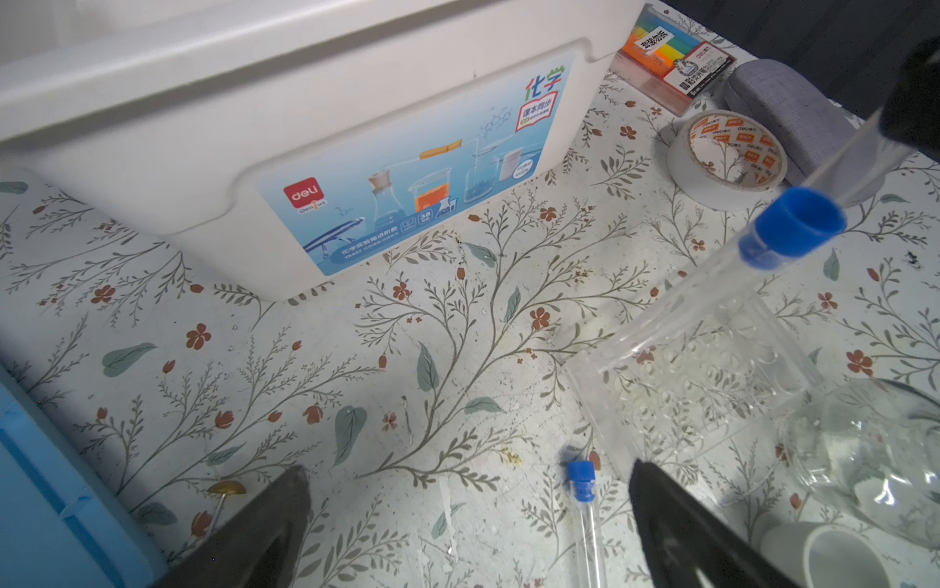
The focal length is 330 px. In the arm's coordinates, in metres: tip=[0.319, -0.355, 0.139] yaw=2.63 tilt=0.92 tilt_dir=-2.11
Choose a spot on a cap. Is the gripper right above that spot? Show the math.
Cap: at (804, 219)
Where the gripper would land: (461, 476)
Offset right in the image ≈ 0.088 m
Offset up in the image ≈ 0.058 m
Image right, in the arm's axes = (cos(yaw), sin(yaw)) = (cos(2.63), sin(2.63)) = (-0.872, 0.490)
Image up, in the arm's axes = (-sin(yaw), cos(yaw)) = (-0.490, -0.872)
Move = offset right × image right + offset up × image up = 0.088 × (-0.872, 0.490) + 0.058 × (-0.490, -0.872) = (-0.105, -0.007) m
Target = tip + move = (0.319, -0.355) + (-0.105, -0.007) = (0.214, -0.362) m
Length of the move = √((-0.105)² + (-0.007)²) = 0.105 m
Lined up (within 0.02 m)? 0.105 ≥ 0.02, so no
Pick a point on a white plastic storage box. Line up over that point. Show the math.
White plastic storage box: at (279, 133)
Where the gripper would land: (461, 476)
Offset right in the image ≈ -0.074 m
Offset up in the image ≈ 0.116 m
Image right, in the arm's axes = (cos(yaw), sin(yaw)) = (cos(2.63), sin(2.63)) = (-0.872, 0.490)
Image up, in the arm's axes = (-sin(yaw), cos(yaw)) = (-0.490, -0.872)
Move = offset right × image right + offset up × image up = -0.074 × (-0.872, 0.490) + 0.116 × (-0.490, -0.872) = (0.008, -0.137) m
Target = tip + move = (0.319, -0.355) + (0.008, -0.137) = (0.327, -0.492) m
Length of the move = √(0.008² + (-0.137)²) = 0.137 m
Lined up already (within 0.02 m)? 0.137 ≥ 0.02, so no
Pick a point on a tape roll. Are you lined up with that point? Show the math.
Tape roll: at (726, 158)
Where the gripper would land: (461, 476)
Offset right in the image ≈ 0.253 m
Offset up in the image ≈ 0.251 m
Image right, in the arm's axes = (cos(yaw), sin(yaw)) = (cos(2.63), sin(2.63)) = (-0.872, 0.490)
Image up, in the arm's axes = (-sin(yaw), cos(yaw)) = (-0.490, -0.872)
Move = offset right × image right + offset up × image up = 0.253 × (-0.872, 0.490) + 0.251 × (-0.490, -0.872) = (-0.344, -0.095) m
Target = tip + move = (0.319, -0.355) + (-0.344, -0.095) = (-0.025, -0.450) m
Length of the move = √((-0.344)² + (-0.095)²) = 0.357 m
Lined up (within 0.02 m)? 0.357 ≥ 0.02, so no
